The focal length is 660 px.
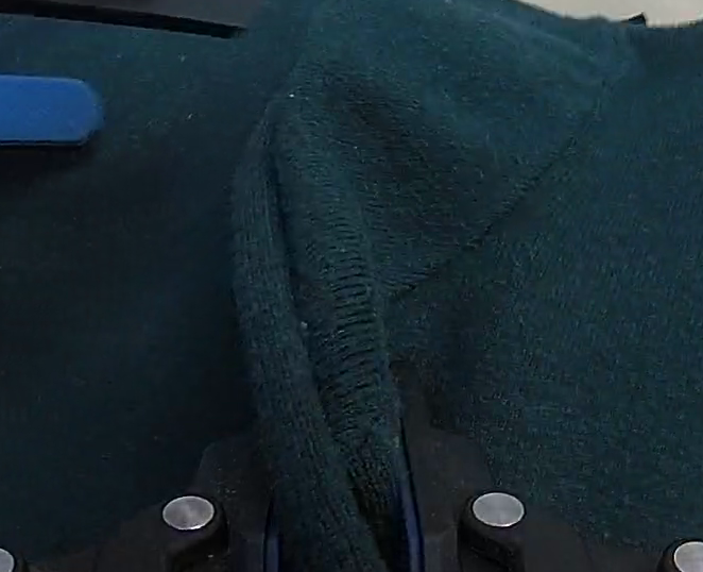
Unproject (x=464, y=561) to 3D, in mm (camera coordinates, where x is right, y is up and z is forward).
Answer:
(14, -34, 76)

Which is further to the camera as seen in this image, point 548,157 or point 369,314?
point 548,157

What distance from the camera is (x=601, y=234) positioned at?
150 mm

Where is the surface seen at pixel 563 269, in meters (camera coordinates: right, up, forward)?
(0.047, 0.003, 0.144)

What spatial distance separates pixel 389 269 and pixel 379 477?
5.1cm

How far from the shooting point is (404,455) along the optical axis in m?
0.097

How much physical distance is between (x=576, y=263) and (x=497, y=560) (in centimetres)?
8.6

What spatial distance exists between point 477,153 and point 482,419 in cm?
6.4

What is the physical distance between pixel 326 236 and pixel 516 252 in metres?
0.048

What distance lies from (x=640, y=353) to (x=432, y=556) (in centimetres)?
8.0

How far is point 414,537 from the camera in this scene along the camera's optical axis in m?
0.081

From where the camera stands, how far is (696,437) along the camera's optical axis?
12.3 cm

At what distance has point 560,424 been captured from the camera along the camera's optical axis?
12.3cm

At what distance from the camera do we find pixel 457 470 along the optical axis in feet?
0.303

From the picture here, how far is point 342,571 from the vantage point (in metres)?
0.080

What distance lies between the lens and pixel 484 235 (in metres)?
0.146

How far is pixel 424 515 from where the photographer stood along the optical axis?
83mm

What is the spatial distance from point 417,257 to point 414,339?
0.018 meters

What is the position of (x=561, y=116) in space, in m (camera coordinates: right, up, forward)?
(0.056, 0.044, 0.167)

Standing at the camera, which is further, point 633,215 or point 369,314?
point 633,215
